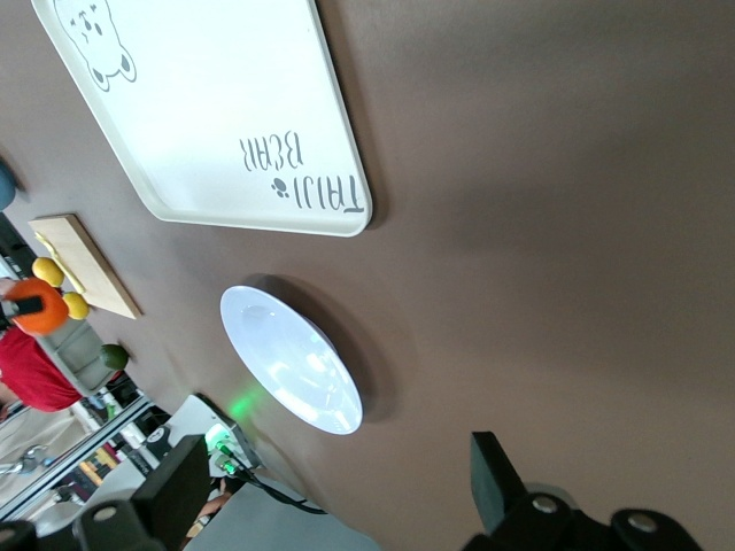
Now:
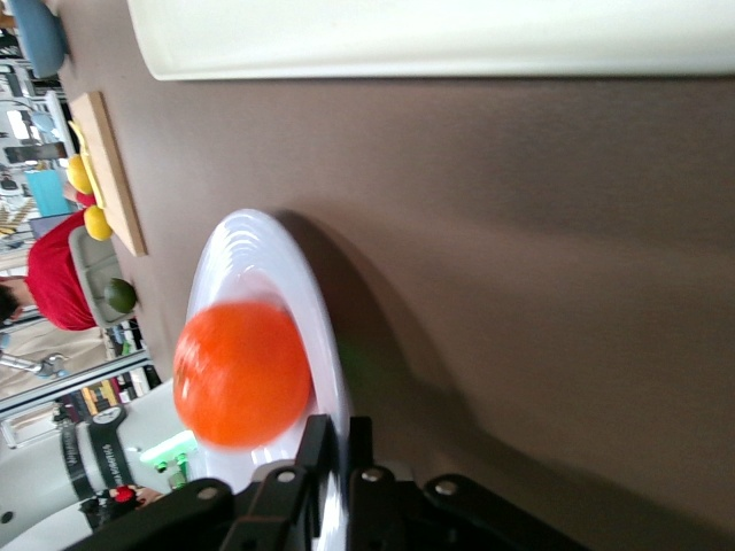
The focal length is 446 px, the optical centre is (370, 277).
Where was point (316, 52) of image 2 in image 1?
[256, 216]
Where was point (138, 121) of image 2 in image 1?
[127, 232]
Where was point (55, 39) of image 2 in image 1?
[5, 180]
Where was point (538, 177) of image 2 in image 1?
[334, 249]
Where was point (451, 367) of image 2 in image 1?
[338, 306]
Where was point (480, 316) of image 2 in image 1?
[338, 287]
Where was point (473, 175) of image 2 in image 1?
[319, 249]
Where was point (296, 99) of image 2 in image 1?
[251, 228]
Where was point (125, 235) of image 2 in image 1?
[119, 306]
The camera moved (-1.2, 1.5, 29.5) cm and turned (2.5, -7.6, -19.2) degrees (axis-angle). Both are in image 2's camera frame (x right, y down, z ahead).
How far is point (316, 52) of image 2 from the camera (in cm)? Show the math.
Match in image 1: (256, 216)
Lens distortion: small
Corrected for the turn = (256, 216) rotated by (-2.5, 7.6, 19.2) degrees = (339, 213)
Parallax in y = 213 − 52 = 161 px
Pixels from centre = 213 − 277 = -64 px
Depth = (focal length × move down − pixels from centre × move ahead) / parallax = (446 × 1.5 − (-64) × 29.5) / 161 = (669 − (-1888)) / 161 = 2557 / 161 = 15.9 cm
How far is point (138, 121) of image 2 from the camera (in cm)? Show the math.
Match in image 1: (127, 232)
Lens distortion: small
Corrected for the turn = (127, 232) rotated by (-2.5, 7.6, 19.2) degrees = (222, 190)
Parallax in x = 222 − 138 = 84 px
Pixels from centre = 222 − 370 = -148 px
Depth = (focal length × move right − pixels from centre × move ahead) / parallax = (446 × (-1.2) − (-148) × 29.5) / 84 = (-535.2 − (-4366)) / 84 = 3830.8 / 84 = 45.6 cm
